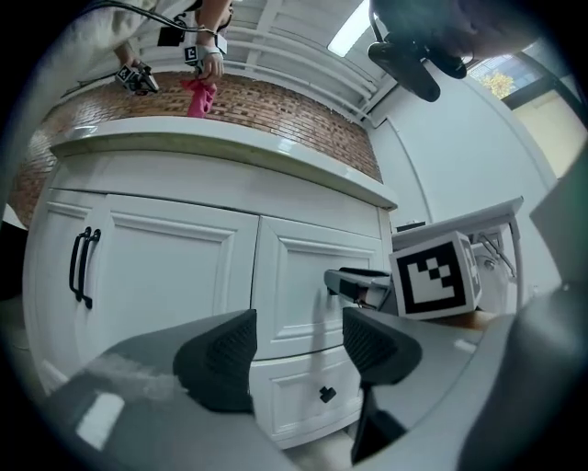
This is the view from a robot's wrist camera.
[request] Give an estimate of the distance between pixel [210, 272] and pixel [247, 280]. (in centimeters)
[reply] 5.1 centimetres.
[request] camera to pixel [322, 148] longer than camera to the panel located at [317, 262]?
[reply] Yep.
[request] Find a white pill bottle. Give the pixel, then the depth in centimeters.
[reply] I can't find the white pill bottle in this picture.
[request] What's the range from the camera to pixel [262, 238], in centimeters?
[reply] 19.9 centimetres.
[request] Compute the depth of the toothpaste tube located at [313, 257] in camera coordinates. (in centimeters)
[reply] No toothpaste tube in view, so I can't say.
